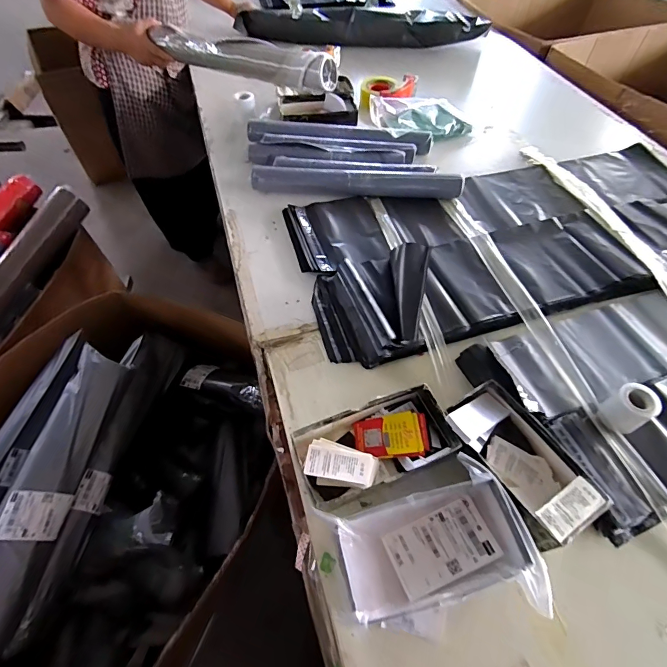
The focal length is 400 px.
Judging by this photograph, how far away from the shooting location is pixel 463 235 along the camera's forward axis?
828 mm

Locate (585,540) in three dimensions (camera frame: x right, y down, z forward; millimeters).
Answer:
(334, 274, 526)

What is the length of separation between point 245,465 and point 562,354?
742mm

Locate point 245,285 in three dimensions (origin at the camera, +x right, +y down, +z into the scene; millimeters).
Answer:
(-173, -94, 778)

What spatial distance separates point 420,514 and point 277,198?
0.71 m

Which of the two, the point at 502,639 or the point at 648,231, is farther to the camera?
the point at 648,231

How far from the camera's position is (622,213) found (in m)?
0.85

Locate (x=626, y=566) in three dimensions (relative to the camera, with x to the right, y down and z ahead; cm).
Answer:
(37.8, 30.0, 51.2)

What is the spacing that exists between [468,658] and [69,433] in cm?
74.8

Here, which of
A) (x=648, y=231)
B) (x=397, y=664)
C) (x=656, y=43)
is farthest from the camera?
(x=656, y=43)

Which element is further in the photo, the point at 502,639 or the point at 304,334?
the point at 304,334

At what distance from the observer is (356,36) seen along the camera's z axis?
129.4cm

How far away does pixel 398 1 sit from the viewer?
151.9 cm

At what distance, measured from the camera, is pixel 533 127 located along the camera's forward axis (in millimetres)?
1091

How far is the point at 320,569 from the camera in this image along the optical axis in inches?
19.95

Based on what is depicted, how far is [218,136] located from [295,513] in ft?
3.23

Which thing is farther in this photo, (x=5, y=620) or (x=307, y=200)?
(x=307, y=200)

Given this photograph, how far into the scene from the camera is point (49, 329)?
94.5cm

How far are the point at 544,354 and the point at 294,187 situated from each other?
62.3cm

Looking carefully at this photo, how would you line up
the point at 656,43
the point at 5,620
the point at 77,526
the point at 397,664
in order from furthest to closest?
the point at 656,43 > the point at 77,526 > the point at 5,620 > the point at 397,664

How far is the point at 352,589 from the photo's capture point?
442 mm

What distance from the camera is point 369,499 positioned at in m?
0.56

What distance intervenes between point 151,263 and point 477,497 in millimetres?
1752
